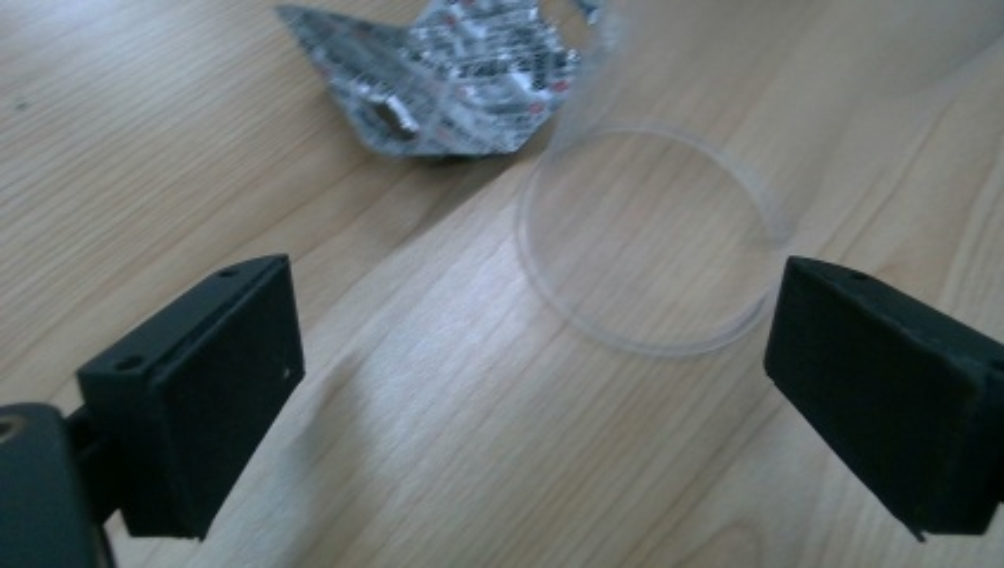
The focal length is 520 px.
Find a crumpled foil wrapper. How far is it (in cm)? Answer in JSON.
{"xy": [443, 76], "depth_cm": 14.8}
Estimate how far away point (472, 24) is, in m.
0.15
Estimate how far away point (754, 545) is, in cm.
10.5
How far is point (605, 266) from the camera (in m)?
0.13
